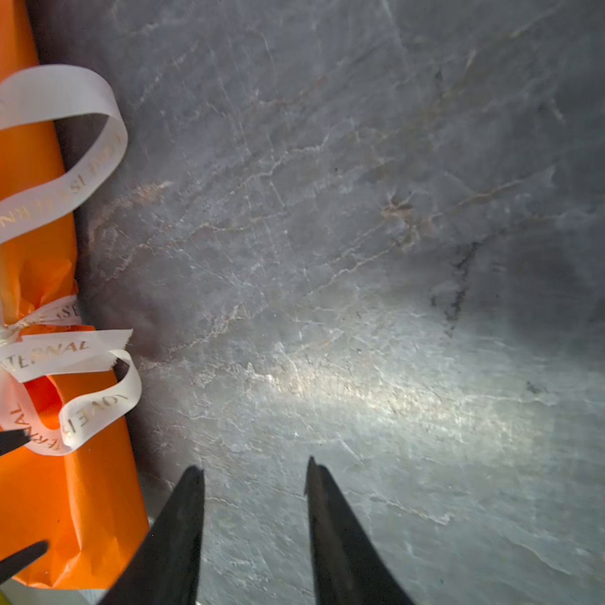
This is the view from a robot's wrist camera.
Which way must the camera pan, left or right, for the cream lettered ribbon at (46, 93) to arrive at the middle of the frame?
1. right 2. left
2
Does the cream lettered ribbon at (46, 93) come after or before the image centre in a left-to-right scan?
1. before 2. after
1
